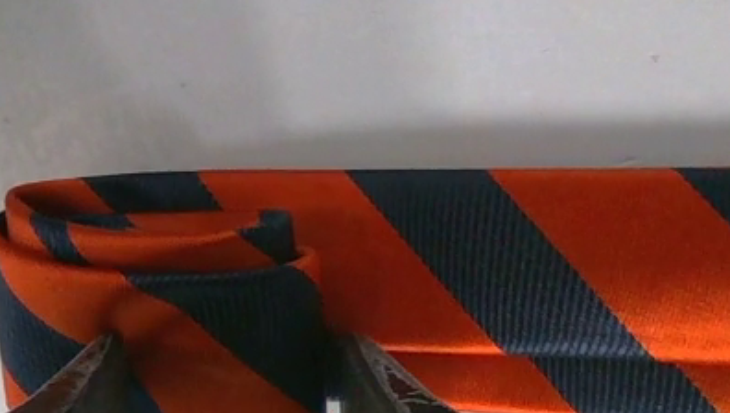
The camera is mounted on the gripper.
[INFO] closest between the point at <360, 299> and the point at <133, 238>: The point at <133, 238>
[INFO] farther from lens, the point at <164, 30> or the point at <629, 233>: The point at <164, 30>
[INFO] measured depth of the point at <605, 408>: 15.0 cm
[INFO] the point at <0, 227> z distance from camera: 14.2 cm
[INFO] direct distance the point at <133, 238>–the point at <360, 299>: 4.5 cm
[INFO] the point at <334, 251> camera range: 15.1 cm
